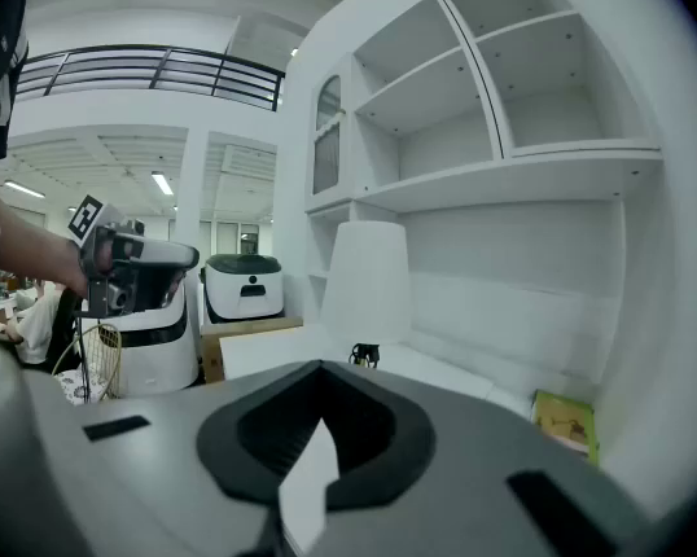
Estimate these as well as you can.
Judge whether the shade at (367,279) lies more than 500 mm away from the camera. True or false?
false
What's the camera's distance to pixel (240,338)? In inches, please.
approx. 25.0 in
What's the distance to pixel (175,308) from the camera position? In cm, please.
approx. 81.1 cm
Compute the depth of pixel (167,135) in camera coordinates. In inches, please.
approx. 45.9 in
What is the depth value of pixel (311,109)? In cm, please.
approx. 70.8 cm
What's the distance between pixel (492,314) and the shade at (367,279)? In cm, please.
approx. 46.2 cm
